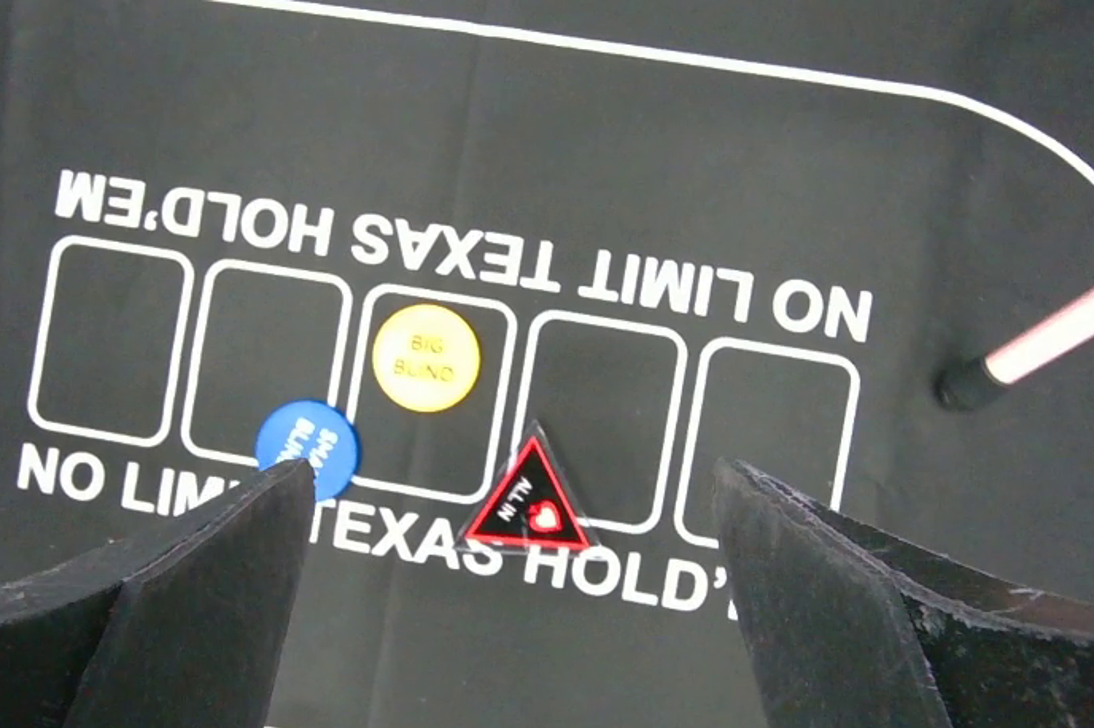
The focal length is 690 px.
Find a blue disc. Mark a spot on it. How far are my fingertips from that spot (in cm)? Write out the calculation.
Where the fingertips would meet: at (508, 513), depth ≈ 14.8 cm
Blue disc: at (309, 441), depth ≈ 32.3 cm
Forward = object depth − fingertip depth = 32.3 − 14.8 = 17.5 cm
Right of the fingertips ≈ -9.5 cm
Down from the fingertips ≈ -0.3 cm
Straight-line distance = √(forward² + right² + down²) = √(17.5² + (-9.5)² + (-0.3)²) = 19.9 cm
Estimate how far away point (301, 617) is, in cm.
32.7
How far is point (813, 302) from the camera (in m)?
0.31
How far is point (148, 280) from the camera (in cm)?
33.1
